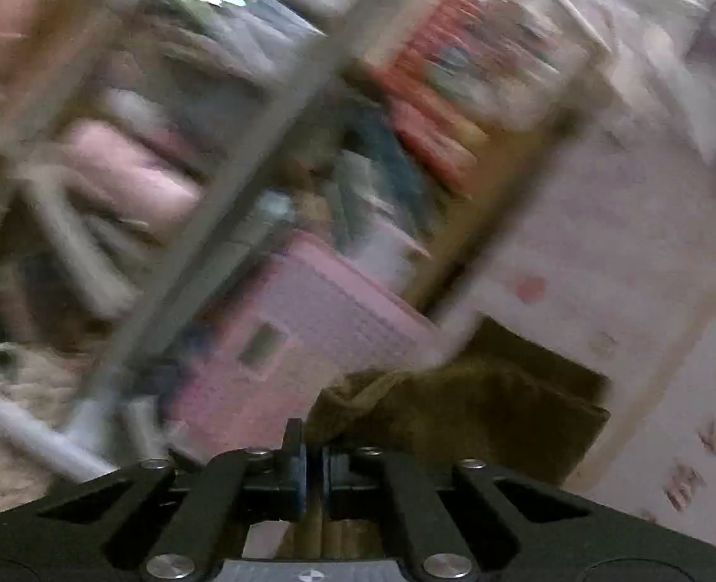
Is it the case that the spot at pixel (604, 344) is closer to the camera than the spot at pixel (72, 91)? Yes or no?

yes

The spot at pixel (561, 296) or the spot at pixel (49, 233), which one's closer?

spot at pixel (561, 296)

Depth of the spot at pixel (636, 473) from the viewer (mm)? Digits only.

236

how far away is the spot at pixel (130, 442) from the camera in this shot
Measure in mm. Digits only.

581

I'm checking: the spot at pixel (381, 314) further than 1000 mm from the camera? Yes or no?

no

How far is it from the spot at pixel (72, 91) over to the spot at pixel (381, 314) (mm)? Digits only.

471

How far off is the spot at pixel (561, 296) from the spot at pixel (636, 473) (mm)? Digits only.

175

